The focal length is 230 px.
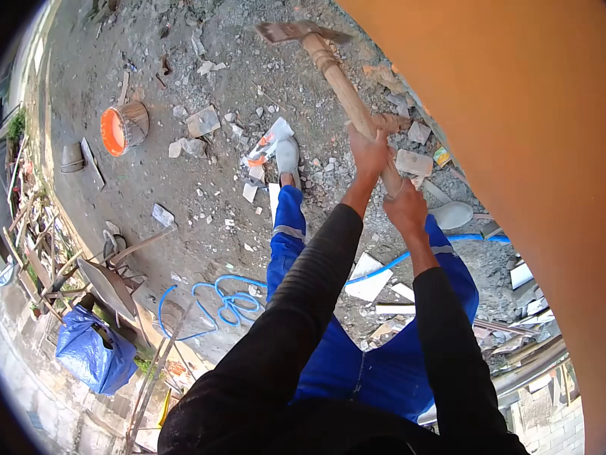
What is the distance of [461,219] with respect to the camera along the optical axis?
0.744 metres

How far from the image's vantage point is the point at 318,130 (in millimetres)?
877

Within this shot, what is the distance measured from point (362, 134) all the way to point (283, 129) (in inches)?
22.51

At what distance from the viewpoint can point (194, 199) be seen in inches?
54.15

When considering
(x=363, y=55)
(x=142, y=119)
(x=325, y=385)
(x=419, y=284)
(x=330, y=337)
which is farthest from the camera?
(x=142, y=119)

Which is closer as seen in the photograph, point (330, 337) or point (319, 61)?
point (319, 61)

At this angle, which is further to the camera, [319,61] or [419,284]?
[319,61]

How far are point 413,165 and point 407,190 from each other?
0.402 meters

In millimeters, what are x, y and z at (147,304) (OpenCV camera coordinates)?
(-2561, 1239, 3036)

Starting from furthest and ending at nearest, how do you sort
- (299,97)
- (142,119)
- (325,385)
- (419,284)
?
(142,119) → (299,97) → (325,385) → (419,284)

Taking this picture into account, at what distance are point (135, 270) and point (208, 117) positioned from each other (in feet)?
7.852

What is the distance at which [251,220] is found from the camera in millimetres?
1313

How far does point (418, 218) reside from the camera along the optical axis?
0.421 m

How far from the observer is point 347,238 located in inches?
14.94

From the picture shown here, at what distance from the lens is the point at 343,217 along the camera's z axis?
38.5 cm

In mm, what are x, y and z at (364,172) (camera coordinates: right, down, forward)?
(115, -105, 427)

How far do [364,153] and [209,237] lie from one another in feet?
4.533

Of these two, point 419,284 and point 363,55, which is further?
point 363,55

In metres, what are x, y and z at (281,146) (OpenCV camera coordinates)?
(-0.094, -0.337, 0.938)

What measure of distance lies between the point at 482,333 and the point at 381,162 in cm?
163.2

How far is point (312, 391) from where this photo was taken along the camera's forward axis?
414 millimetres

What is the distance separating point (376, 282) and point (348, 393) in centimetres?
97.4

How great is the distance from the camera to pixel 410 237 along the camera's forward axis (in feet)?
1.324
